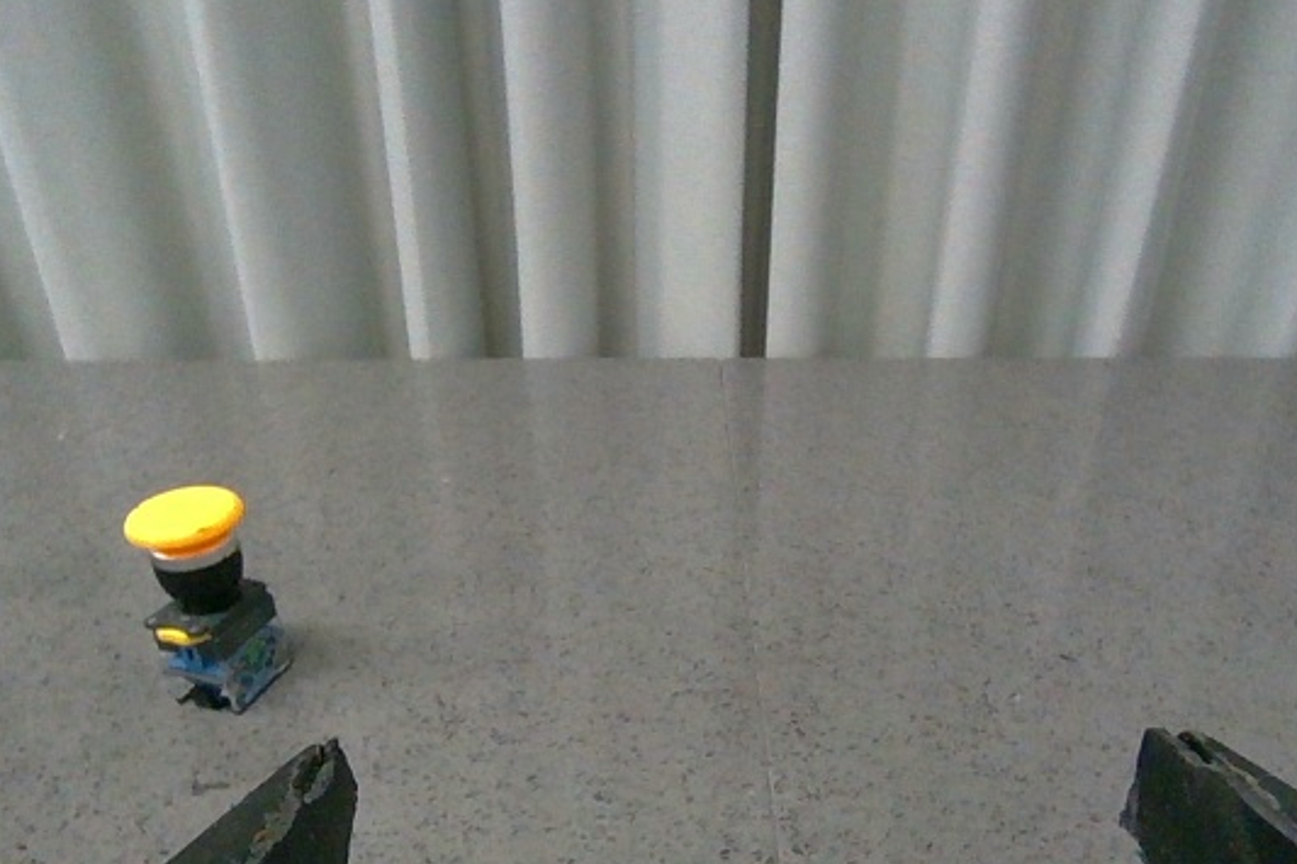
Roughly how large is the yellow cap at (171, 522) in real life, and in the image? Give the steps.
Real size: about 3.7 cm
Opposite edges: (125, 522), (239, 522)
Apparent size = 239 - 125 = 114 px
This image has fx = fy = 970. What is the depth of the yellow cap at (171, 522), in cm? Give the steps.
Distance from the camera = focal length * real size / apparent size = 970 * 3.7 / 114 = 31.5 cm
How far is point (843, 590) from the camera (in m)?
0.426
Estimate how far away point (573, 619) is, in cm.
40.9
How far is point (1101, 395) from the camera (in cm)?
62.9
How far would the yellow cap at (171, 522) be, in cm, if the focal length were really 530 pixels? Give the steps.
Distance from the camera = focal length * real size / apparent size = 530 * 3.7 / 114 = 17.2 cm
